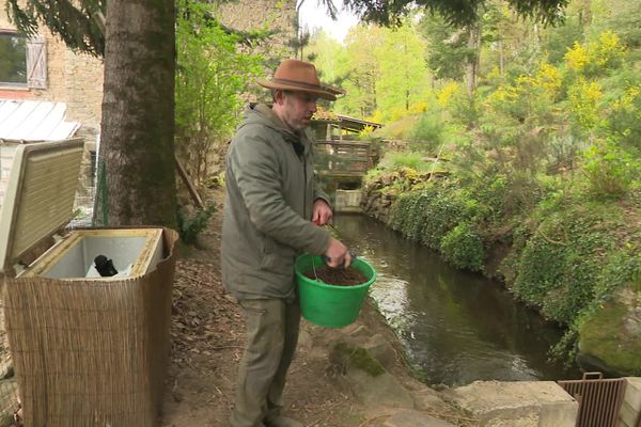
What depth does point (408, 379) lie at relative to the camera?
3.93 m

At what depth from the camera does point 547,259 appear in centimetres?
971

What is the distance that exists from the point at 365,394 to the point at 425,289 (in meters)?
8.52

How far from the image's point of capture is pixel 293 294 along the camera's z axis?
250cm

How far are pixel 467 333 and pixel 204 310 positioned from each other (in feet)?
20.5

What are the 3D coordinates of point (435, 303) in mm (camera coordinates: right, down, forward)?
(2524, 1984, 10555)

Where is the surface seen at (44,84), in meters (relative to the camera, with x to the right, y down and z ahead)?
(-6.75, -3.15, 11.74)

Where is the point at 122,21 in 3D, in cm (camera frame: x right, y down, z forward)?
(-154, -149, 373)

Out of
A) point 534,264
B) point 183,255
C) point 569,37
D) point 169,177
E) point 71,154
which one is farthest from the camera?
point 569,37

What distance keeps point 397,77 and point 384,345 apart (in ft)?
114

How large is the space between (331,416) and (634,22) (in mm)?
22775

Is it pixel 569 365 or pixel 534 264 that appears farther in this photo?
pixel 534 264

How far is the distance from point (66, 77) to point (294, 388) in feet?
36.8

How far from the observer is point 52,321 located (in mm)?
2094

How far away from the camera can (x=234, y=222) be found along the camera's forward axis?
94.3 inches

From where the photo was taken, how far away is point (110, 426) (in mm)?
2266

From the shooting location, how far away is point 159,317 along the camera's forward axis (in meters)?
2.56

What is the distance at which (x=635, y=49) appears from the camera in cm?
1925

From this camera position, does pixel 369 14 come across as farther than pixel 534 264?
No

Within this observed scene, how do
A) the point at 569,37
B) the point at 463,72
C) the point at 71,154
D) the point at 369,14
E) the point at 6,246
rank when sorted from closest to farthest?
the point at 6,246 → the point at 71,154 → the point at 369,14 → the point at 569,37 → the point at 463,72

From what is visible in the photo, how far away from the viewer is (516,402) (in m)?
3.91

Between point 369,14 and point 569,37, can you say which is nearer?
point 369,14

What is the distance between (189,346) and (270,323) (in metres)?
1.43
